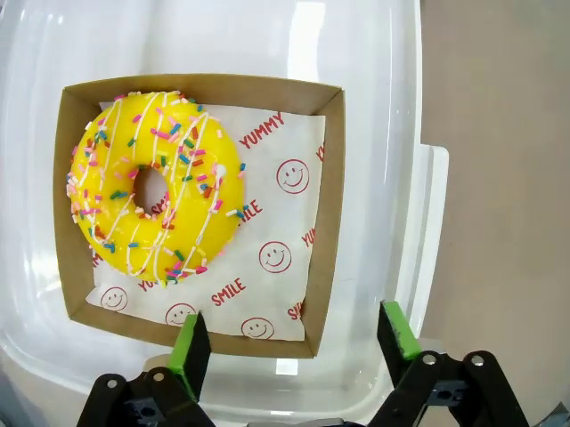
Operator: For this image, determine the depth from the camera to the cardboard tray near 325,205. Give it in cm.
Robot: 15.5 cm
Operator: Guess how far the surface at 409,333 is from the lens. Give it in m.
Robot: 0.113 m
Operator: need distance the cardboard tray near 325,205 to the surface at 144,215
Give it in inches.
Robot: 3.5 in
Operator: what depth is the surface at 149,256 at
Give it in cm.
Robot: 14.1 cm
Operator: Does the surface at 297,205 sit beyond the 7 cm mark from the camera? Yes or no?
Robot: Yes
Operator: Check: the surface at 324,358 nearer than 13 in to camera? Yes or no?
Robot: Yes
